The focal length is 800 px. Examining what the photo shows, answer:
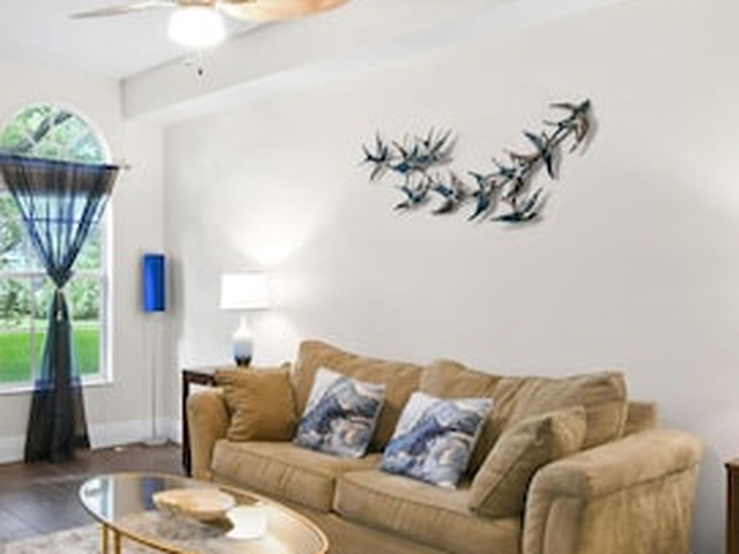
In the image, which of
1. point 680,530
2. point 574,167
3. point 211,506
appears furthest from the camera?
point 574,167

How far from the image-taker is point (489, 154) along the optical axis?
4108 millimetres

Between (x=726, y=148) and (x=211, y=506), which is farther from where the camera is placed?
(x=726, y=148)

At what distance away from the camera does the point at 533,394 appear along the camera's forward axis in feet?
11.5

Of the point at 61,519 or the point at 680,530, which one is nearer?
the point at 680,530

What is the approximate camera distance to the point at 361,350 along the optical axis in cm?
465

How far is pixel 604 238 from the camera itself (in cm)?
375

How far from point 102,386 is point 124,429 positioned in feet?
1.23

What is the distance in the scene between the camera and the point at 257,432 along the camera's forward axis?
12.9 ft

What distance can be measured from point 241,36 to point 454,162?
154 cm

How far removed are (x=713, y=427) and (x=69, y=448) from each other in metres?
3.79

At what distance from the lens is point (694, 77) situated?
11.5 feet

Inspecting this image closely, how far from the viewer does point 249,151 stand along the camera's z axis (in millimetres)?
5317

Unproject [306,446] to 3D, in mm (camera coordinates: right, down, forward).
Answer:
(-320, 816, 3814)

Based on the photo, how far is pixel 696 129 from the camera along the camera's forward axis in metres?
3.51

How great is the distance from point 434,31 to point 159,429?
11.8ft

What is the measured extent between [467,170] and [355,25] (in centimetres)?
93

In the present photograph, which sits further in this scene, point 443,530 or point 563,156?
point 563,156

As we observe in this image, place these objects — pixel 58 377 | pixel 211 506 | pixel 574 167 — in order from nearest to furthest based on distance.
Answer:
pixel 211 506, pixel 574 167, pixel 58 377

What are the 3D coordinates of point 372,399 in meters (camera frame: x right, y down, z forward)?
(-0.01, 0.59, 3.84)

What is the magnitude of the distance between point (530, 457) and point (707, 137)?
1528mm

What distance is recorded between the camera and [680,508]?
3.25 meters

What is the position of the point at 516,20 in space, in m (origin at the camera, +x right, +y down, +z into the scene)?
(0.62, -1.15, 3.84)
